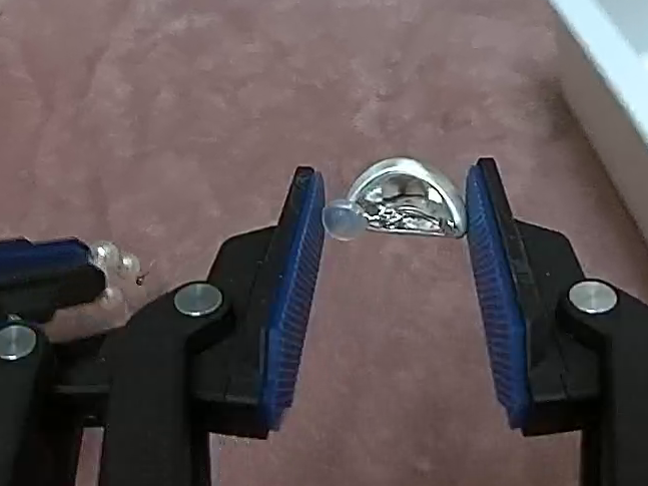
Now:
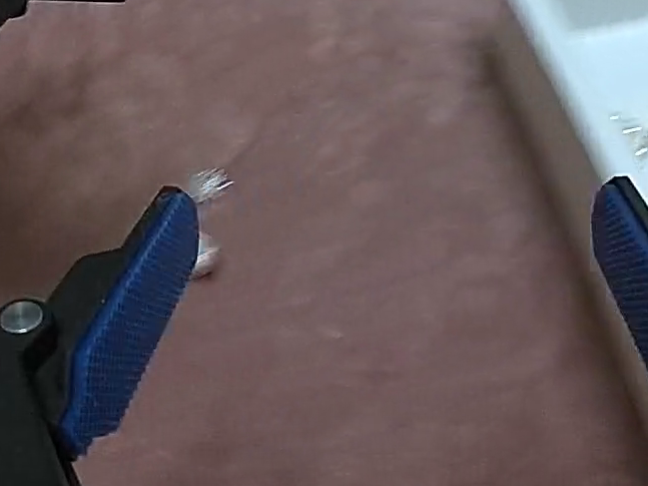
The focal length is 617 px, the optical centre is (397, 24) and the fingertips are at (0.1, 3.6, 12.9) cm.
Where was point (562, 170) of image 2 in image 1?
out of view
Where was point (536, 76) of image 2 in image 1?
[616, 119]
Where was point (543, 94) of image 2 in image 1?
[627, 141]
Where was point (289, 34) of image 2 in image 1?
[327, 108]
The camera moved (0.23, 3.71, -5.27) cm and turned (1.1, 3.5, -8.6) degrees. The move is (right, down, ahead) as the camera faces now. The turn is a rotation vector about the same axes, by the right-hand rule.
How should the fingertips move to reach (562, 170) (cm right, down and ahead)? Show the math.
Match in image 1: out of view, so can't triangulate
Depth by eye: about 27.1 cm
Right of the camera: about 7.6 cm
Down from the camera: about 6.7 cm
From the fingertips = (right, down, depth) - fingertips = (7.6, 6.7, 27.1) - (0.1, 3.6, 12.9) = (7.5, 3.1, 14.2) cm
Between the fingers? no
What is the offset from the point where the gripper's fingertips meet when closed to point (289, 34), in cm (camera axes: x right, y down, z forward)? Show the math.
Match in image 1: (327, 108)
Lens distortion: small
Without the rotation = (327, 108) rotated by (-1.1, -3.5, 8.6) degrees = (276, 107)
Parallax in y = 107 - 34 = 73 px
Pixels from centre = 107 - 24 = 83 px
Depth = (focal length * move down - pixels from centre * move ahead) / parallax = (617 * 3.71 - 83 * (-5.27)) / 73 = (2289.07 - (-437.41)) / 73 = 2726.48 / 73 = 37.3 cm
Right of the camera = (x - centre x) * depth / focal length = (289 - 397) * 37.3 / 617 = -6.5 cm
Down from the camera = (y - centre y) * depth / focal length = (34 - 24) * 37.3 / 617 = 0.6 cm
From the fingertips = (right, down, depth) - fingertips = (-6.5, 0.6, 37.3) - (0.1, 3.6, 12.9) = (-6.6, -3.0, 24.4) cm
Between the fingers? no
